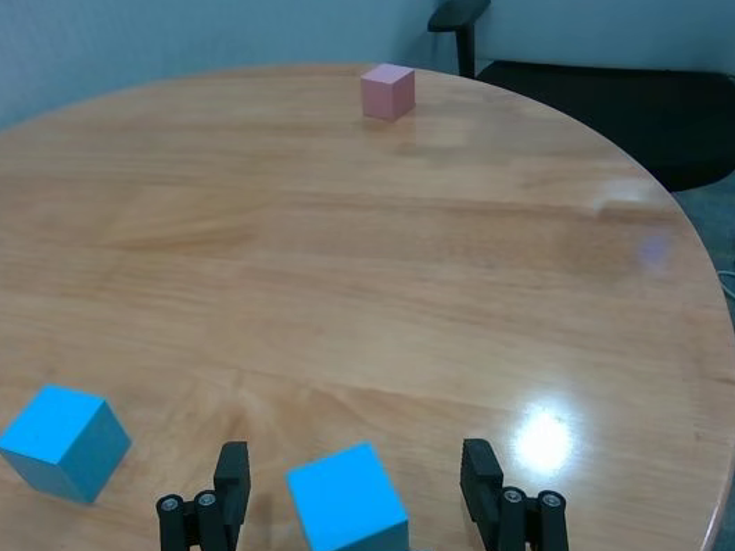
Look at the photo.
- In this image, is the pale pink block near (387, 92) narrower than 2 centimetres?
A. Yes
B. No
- B
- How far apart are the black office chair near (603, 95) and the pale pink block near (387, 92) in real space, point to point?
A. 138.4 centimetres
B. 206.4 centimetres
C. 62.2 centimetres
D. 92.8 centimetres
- D
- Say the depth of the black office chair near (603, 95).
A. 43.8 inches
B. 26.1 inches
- A
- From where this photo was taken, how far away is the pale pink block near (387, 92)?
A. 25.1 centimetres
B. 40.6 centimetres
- B
